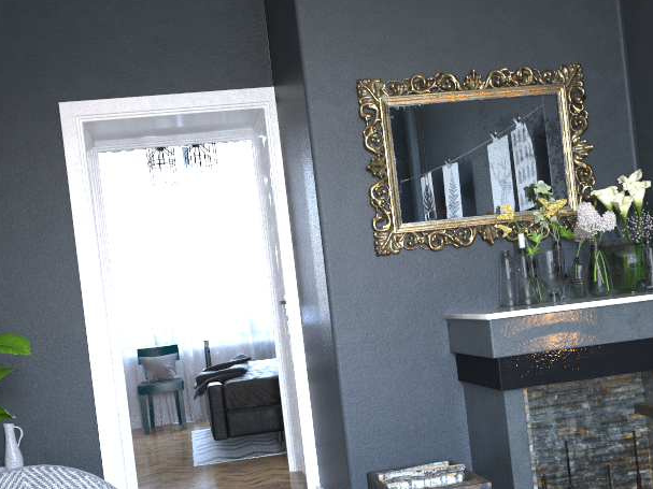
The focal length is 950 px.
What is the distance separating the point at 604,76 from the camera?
4.40 meters

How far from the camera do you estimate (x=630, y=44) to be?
4.37 meters

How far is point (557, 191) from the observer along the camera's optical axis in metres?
4.31

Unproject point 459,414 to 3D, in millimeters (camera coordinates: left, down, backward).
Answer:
(-595, 757, -4196)

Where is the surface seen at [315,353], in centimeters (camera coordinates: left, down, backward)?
(5, 54, -476)

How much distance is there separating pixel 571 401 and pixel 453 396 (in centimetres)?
54

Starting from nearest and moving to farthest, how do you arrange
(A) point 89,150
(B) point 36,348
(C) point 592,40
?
(C) point 592,40 → (B) point 36,348 → (A) point 89,150

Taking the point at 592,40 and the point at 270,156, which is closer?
the point at 592,40

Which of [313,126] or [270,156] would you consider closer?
[313,126]

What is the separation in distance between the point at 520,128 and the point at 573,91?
30 cm

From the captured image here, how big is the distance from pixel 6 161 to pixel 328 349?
206 centimetres

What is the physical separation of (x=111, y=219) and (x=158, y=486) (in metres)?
4.07

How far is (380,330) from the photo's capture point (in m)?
4.17

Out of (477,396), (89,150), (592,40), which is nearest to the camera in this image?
(477,396)

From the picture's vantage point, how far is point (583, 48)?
4401 mm

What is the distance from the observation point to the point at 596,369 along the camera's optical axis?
3689 mm

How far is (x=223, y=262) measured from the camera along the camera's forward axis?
972 centimetres

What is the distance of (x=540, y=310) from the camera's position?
3643mm

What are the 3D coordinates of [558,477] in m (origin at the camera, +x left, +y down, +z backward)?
(-1.05, 1.05, -4.20)

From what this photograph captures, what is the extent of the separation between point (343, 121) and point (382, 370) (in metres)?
1.10

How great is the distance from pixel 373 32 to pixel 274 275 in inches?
89.7

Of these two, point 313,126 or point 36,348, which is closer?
point 313,126

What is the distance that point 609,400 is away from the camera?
4.26m
